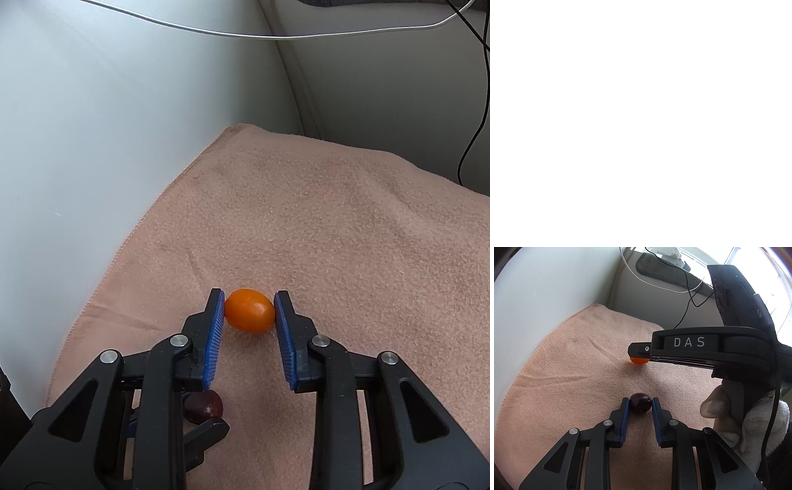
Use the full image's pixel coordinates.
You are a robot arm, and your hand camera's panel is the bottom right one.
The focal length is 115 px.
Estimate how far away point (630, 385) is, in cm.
14.1
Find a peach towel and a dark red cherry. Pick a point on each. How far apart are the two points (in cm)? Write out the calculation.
Peach towel: pixel (568, 362), depth ~ 12.4 cm
Dark red cherry: pixel (640, 402), depth ~ 11.5 cm
Offset in the image plane ~ 10.0 cm
Depth offset = 12.4 - 11.5 = 0.9 cm
Straight-line distance = sqrt(offset in the image plane**2 + depth offset**2) = sqrt(10.0**2 + 0.9**2) = 10.0 cm
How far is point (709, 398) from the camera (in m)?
0.095
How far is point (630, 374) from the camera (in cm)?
15.3
